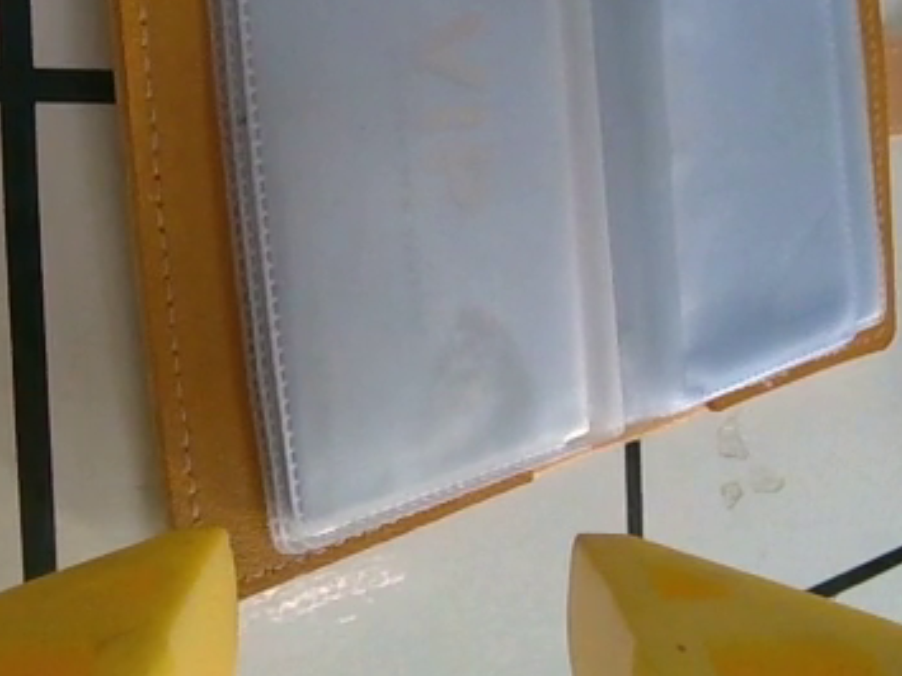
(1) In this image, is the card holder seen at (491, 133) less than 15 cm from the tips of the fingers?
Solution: Yep.
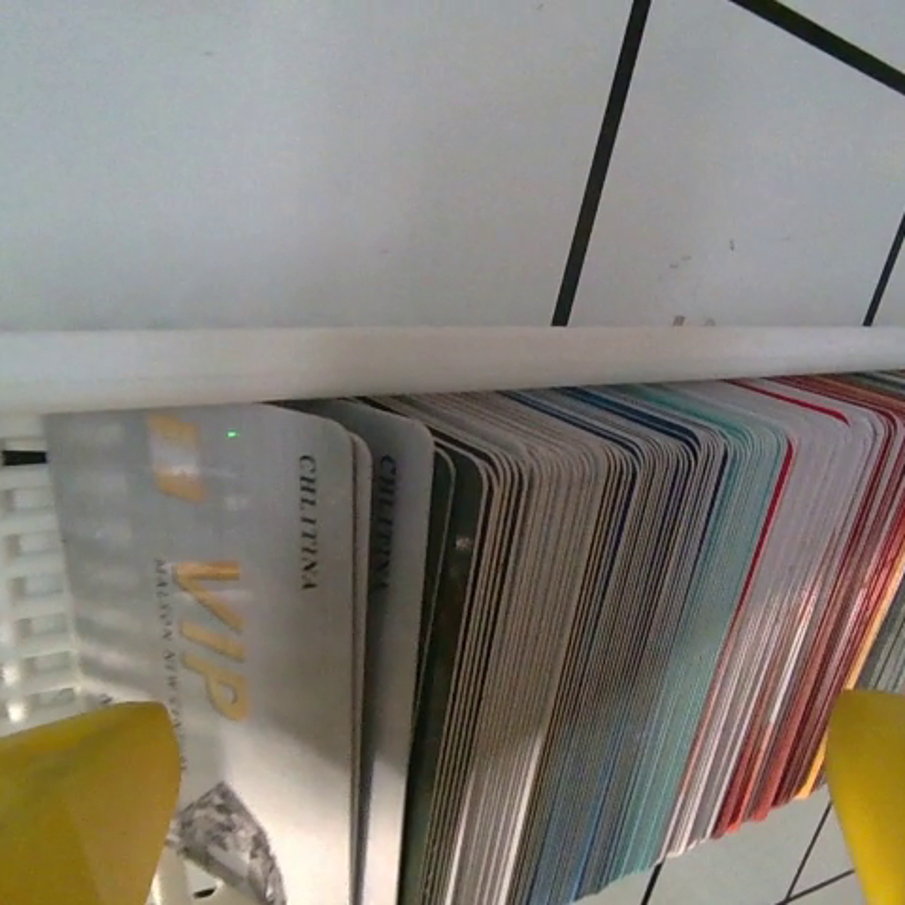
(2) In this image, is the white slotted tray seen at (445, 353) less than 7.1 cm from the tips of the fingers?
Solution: Yep.
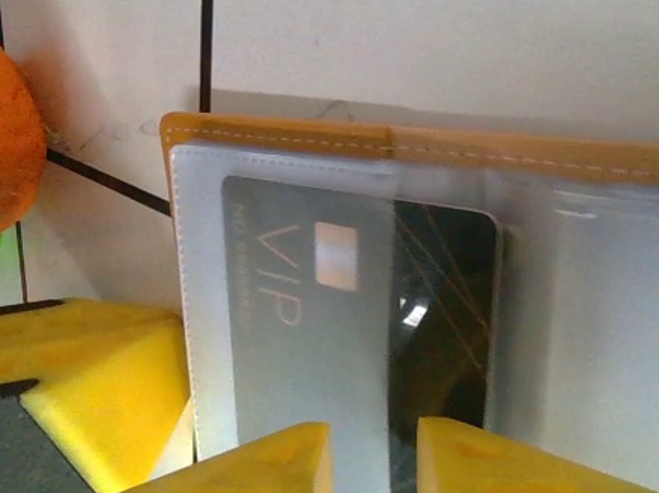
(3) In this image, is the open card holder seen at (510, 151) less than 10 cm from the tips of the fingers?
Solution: Yep.
